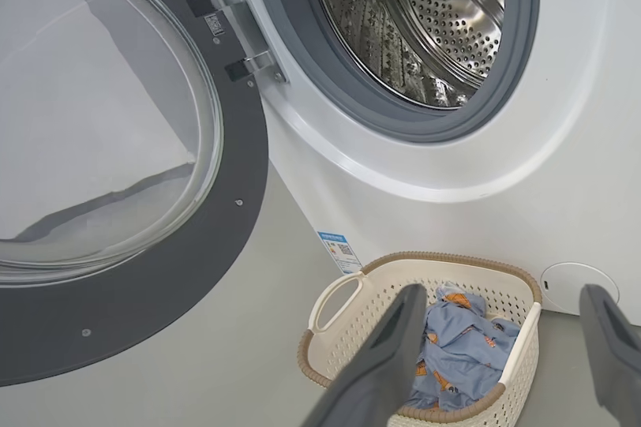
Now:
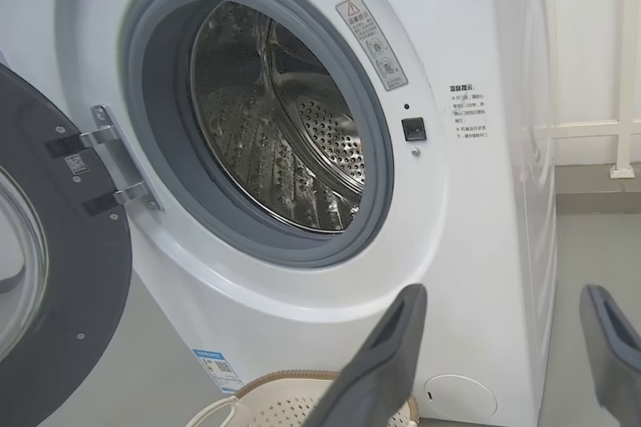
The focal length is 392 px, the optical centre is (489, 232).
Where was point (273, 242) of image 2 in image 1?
[395, 116]
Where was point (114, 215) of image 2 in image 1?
[250, 82]
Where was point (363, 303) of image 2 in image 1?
[488, 181]
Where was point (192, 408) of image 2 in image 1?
[319, 285]
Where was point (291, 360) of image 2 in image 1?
[411, 241]
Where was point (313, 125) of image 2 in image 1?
[419, 2]
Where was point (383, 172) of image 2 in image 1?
[526, 14]
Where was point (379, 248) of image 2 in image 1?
[510, 115]
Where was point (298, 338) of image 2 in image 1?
[418, 218]
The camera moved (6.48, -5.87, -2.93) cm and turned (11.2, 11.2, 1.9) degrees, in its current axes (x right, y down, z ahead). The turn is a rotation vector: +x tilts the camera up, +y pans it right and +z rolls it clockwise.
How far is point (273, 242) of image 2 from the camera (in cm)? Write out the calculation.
Match in image 1: (395, 116)
Lens distortion: small
With the camera's turn undone = (395, 116) rotated by (-11.2, -11.2, -1.9) degrees = (311, 195)
Disparity in y = 195 - 242 = -47 px
Pixels from centre = 195 - 232 = -37 px
Depth = (focal length * move down - pixels from centre * move ahead) / disparity = (392 * (-5.87) - (-37) * (-2.93)) / (-47) = (-2301.04 - 108.41) / (-47) = -2409.45 / (-47) = 51.3 cm
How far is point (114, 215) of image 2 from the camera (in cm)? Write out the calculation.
Match in image 1: (250, 82)
Lens distortion: too large to triangulate
Depth by eye ~ 45.5 cm
